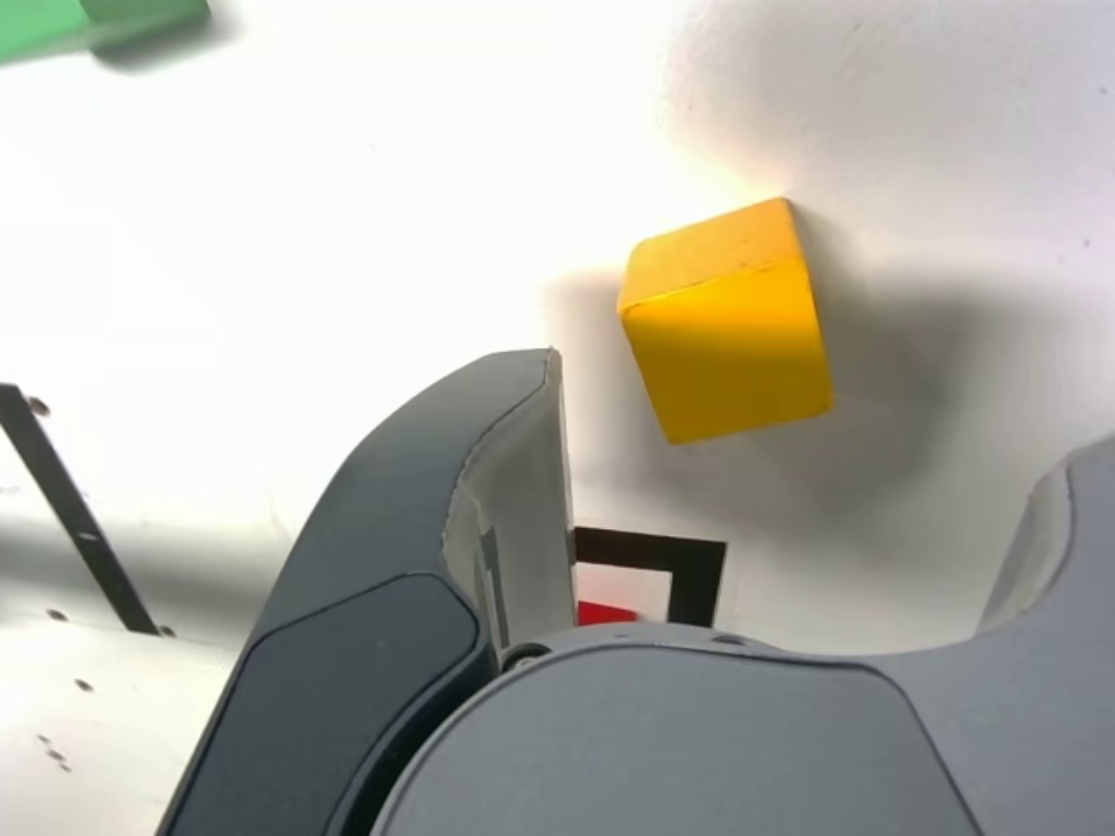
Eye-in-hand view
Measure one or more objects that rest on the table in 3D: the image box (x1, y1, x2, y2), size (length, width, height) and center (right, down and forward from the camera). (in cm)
- yellow cube: [618, 199, 831, 444], [4.0, 3.9, 4.1], [4.1, -2.6, 16.7] cm

